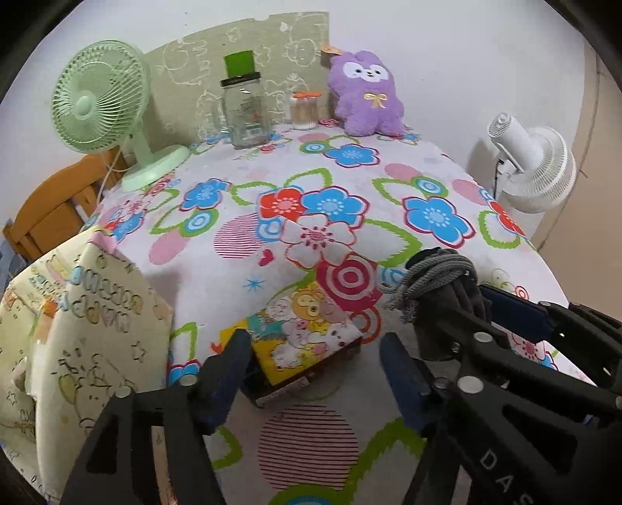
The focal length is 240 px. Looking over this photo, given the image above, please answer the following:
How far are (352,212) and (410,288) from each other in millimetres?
140

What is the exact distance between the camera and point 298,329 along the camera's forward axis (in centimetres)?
13.1

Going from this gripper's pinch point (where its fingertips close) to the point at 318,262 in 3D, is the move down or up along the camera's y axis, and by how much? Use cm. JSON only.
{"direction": "up", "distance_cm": 4.2}

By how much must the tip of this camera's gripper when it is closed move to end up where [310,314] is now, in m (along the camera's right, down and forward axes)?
(-0.002, -0.010, 0.006)

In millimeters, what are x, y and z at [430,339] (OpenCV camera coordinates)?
(56, 32, 101)

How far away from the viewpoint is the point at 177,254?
8.50 inches

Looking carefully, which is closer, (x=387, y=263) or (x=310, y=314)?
(x=310, y=314)

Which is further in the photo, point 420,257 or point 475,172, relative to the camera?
point 475,172

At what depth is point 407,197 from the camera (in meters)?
0.248

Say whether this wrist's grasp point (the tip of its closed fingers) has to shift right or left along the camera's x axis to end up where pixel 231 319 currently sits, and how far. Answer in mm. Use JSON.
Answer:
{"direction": "left", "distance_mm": 60}

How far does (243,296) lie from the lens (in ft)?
0.586

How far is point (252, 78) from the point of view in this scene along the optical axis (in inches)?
11.57

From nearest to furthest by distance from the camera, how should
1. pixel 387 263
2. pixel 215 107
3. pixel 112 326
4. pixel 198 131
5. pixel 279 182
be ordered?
pixel 112 326, pixel 387 263, pixel 279 182, pixel 215 107, pixel 198 131

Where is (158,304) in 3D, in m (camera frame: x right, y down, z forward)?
(-0.114, 0.024, 0.148)

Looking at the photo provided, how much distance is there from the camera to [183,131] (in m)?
0.442

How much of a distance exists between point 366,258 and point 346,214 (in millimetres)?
61

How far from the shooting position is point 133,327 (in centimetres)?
11.1

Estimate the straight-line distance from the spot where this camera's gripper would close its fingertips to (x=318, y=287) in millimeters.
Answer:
31

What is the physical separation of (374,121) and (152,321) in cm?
44.1

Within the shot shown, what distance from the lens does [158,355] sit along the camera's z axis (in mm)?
131

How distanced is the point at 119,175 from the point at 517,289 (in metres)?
0.797

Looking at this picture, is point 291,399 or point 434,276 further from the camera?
point 291,399

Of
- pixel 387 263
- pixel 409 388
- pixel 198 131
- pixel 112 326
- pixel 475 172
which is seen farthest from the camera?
pixel 475 172

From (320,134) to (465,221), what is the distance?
311mm

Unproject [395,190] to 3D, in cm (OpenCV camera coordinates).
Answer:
(9.6, -9.5, 25.8)

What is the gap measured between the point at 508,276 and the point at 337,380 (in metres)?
0.183

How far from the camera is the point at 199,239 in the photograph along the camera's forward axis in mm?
228
